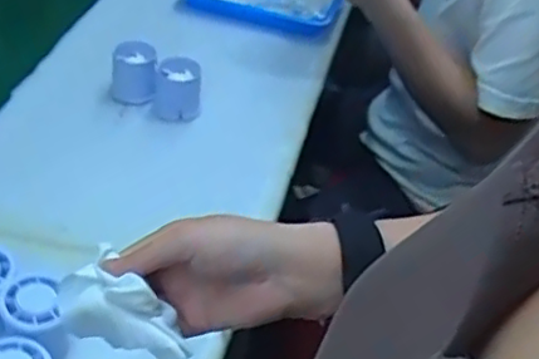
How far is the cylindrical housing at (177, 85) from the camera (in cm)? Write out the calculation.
Endpoints: (177, 56), (177, 121)
Real size ≈ 7.5 cm
Size in pixels = 121 - 56 = 65 px
Focal length ≈ 730 px
Distance = focal length * real size / size in pixels = 730 * 7.5 / 65 = 84.2 cm
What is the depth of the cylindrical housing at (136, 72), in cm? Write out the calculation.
Endpoints: (133, 40), (133, 104)
Real size ≈ 7.5 cm
Size in pixels = 104 - 40 = 64 px
Distance = focal length * real size / size in pixels = 730 * 7.5 / 64 = 85.5 cm
